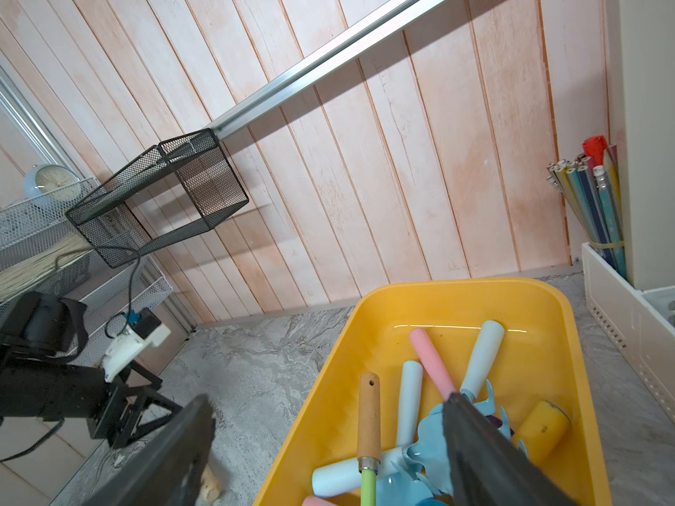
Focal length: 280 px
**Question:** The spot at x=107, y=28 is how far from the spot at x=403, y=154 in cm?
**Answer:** 58 centimetres

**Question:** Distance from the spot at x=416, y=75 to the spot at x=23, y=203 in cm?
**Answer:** 76 centimetres

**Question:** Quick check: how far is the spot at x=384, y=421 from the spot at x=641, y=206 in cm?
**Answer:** 31 centimetres

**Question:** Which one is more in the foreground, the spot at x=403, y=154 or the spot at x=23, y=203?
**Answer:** The spot at x=403, y=154

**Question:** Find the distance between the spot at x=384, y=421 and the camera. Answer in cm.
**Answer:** 35 centimetres

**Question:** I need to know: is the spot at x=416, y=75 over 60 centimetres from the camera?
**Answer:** No

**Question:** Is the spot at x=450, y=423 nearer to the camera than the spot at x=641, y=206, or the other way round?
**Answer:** The spot at x=450, y=423

